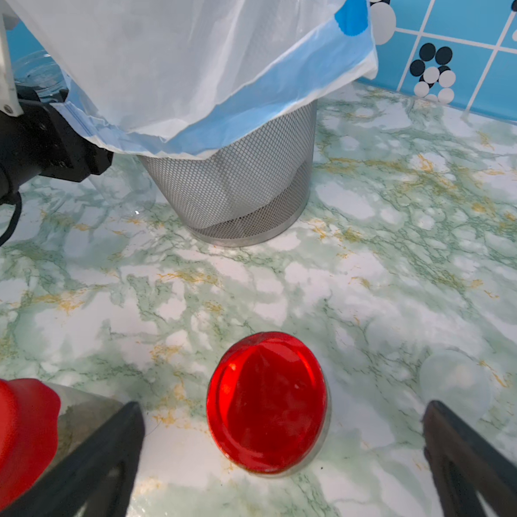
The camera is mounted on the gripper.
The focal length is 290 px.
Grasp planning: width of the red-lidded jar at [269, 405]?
about 6.2 cm
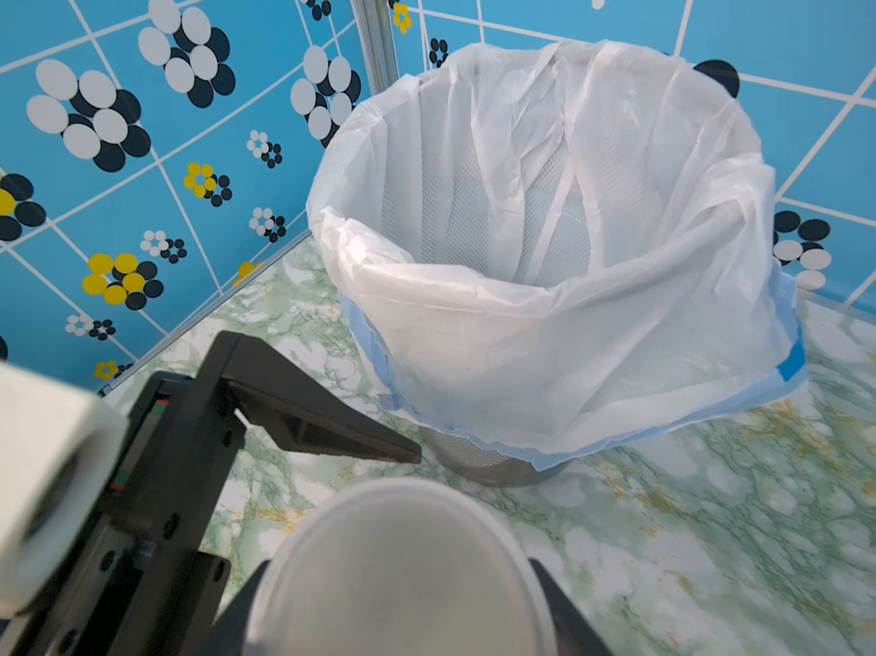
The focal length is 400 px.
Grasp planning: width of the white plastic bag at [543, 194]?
about 19.9 cm
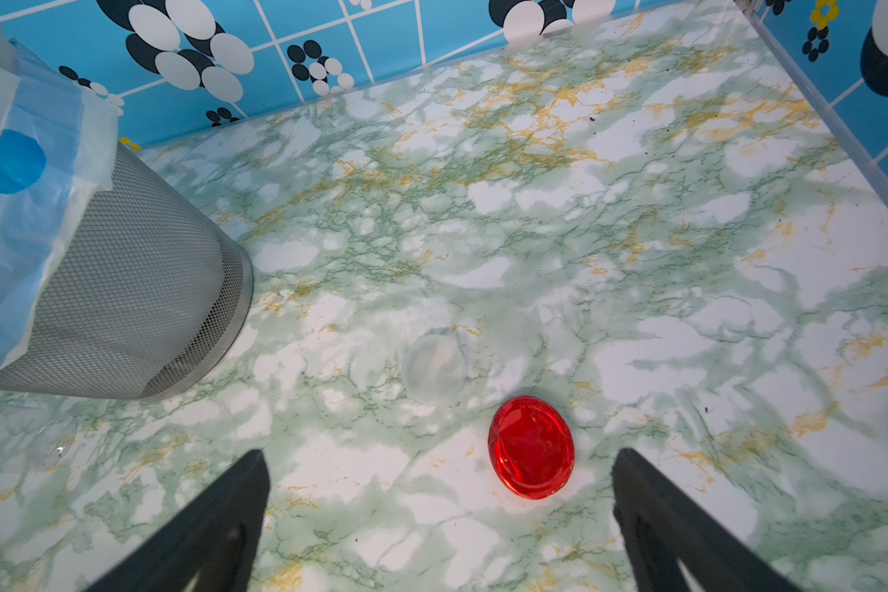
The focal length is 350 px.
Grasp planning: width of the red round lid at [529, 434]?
about 6.1 cm
